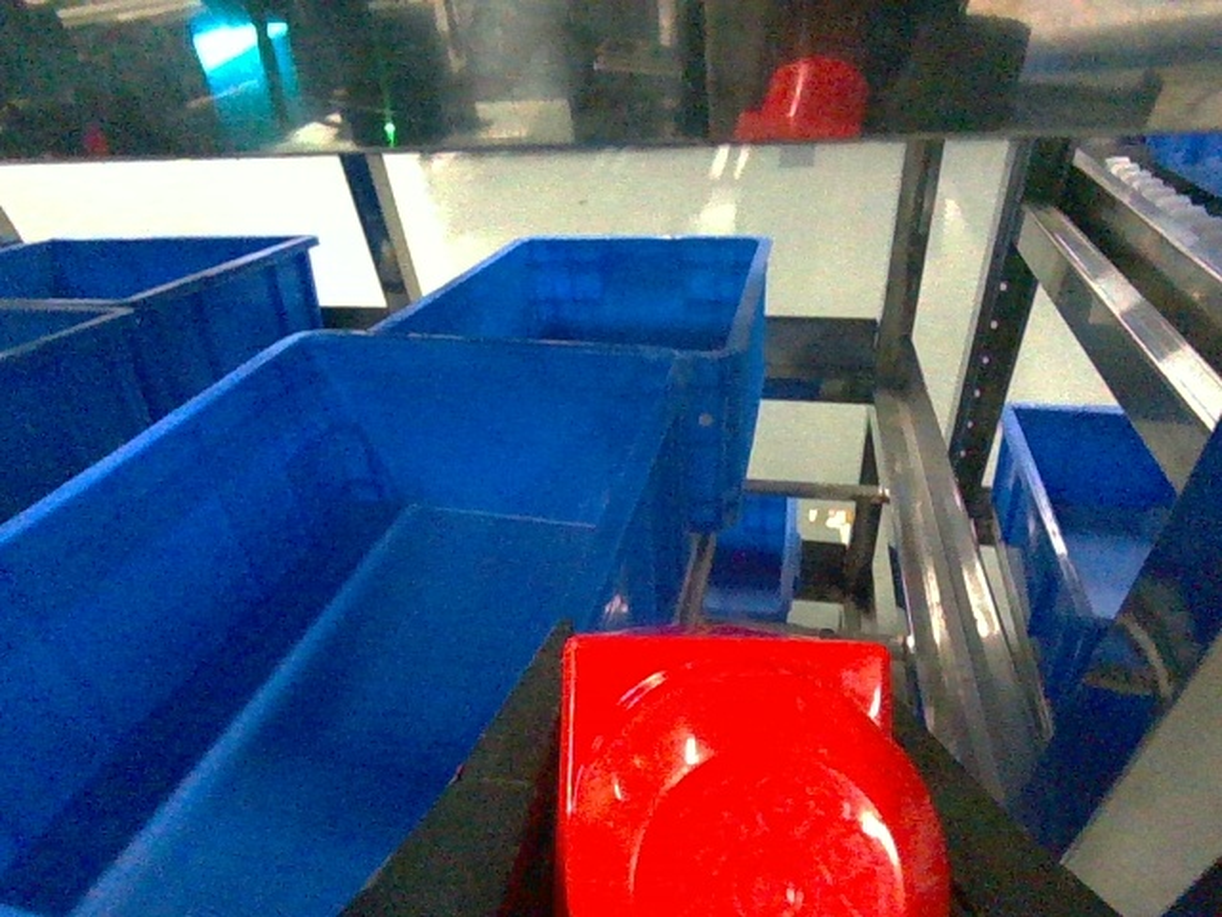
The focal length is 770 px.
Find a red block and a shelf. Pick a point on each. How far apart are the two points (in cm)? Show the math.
Red block: pixel (736, 784), depth ≈ 6.4 cm
Shelf: pixel (936, 497), depth ≈ 68.4 cm
Offset across the image ≈ 27.3 cm
Depth offset = 68.4 - 6.4 = 62.0 cm
Straight-line distance = √(offset across the image² + depth offset²) = √(27.3² + 62.0²) = 67.7 cm
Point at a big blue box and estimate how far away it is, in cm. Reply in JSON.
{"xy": [230, 554], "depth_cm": 54.7}
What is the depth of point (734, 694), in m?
0.070
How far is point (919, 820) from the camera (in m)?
0.062
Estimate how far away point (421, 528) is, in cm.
64.5
